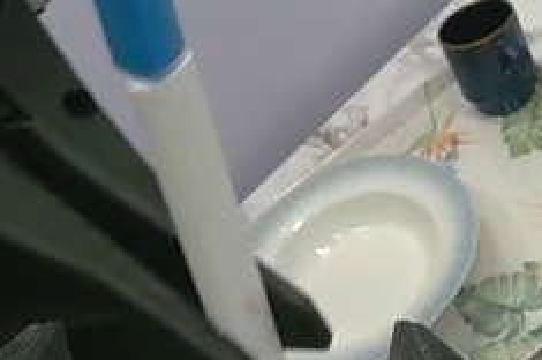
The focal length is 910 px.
**Question:** Towing the white pen at pixel x=208, y=234 and the dark mug at pixel x=490, y=54 away from the lens together, is the dark mug at pixel x=490, y=54 the trailing one?
**Answer:** no

**Question:** Sliding the white pen at pixel x=208, y=234 straight sideways in the image until it meets the dark mug at pixel x=490, y=54, which direction would it travel: right or left?
**Answer:** right

**Question:** To approach the dark mug at pixel x=490, y=54 from the side away from the white pen at pixel x=208, y=234, do I come in from the right or left, in the camera view?
**Answer:** right

**Question:** If you rotated this photo by 180 degrees, would the dark mug at pixel x=490, y=54 be the higher of the two, compared with the white pen at pixel x=208, y=234?
**Answer:** no

